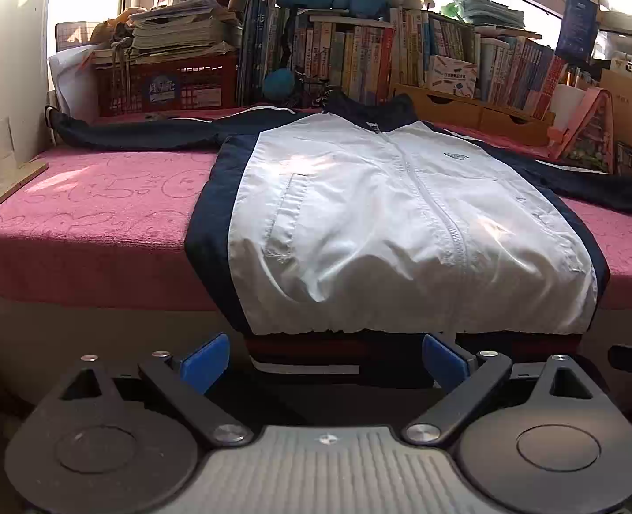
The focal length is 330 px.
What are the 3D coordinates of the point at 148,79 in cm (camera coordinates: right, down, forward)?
(-40.7, -42.5, 63.5)

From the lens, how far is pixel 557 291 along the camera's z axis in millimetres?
246

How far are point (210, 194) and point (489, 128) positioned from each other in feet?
2.50

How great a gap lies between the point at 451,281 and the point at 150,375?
0.727ft

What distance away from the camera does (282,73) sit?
654 millimetres

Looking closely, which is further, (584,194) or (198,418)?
(584,194)

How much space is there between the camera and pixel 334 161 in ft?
1.17

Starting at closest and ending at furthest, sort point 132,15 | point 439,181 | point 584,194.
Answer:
point 439,181 < point 584,194 < point 132,15

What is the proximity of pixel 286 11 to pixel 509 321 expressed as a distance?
0.76m

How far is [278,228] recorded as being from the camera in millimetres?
245

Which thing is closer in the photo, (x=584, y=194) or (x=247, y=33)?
(x=584, y=194)

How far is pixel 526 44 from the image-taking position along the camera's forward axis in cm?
62.0

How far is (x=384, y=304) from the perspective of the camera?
24.1 centimetres

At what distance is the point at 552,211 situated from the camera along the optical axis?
0.34 metres

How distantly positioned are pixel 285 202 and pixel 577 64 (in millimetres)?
969

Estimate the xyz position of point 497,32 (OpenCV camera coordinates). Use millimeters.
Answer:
(474, -597, 621)

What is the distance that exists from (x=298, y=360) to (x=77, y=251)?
220 mm

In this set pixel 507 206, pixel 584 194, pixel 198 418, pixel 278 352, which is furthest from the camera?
pixel 584 194

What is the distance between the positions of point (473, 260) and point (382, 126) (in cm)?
43.7

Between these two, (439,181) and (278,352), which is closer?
(278,352)

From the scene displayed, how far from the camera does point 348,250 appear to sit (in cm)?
24.1

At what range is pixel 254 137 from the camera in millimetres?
426

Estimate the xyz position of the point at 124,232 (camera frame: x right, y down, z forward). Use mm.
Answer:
(-166, -21, 250)
